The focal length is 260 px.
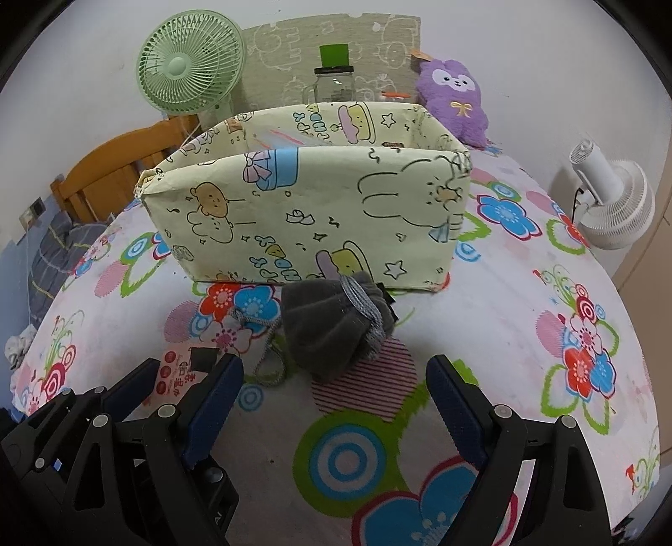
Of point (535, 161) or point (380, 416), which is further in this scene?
point (535, 161)

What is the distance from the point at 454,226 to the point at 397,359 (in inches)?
3.13

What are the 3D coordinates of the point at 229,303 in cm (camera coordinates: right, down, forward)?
(-7.5, 1.1, 17.6)

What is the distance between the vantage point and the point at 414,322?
6.07 inches

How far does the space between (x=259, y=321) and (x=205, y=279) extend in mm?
63

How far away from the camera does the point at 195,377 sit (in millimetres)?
125

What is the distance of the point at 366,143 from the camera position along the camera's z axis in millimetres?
220

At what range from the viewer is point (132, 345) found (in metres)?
0.155

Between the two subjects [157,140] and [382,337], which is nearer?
[382,337]

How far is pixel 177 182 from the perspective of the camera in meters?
0.112

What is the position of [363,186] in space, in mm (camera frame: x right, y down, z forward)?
(14, -47, 112)

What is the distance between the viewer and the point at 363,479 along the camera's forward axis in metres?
0.098

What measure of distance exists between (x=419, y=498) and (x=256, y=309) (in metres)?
0.152

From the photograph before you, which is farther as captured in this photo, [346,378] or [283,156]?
[346,378]

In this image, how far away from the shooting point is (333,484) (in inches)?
3.82

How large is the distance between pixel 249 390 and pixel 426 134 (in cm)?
20.2

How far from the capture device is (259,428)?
118mm

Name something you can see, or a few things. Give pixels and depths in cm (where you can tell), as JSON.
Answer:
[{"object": "wipes pack", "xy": [172, 374], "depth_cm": 12.6}, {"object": "purple plush", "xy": [454, 97], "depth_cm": 34.0}, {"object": "green lid", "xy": [334, 56]}, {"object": "box", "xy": [311, 210], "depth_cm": 12.6}, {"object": "white fan", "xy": [613, 202]}, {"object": "green fan", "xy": [189, 67]}]
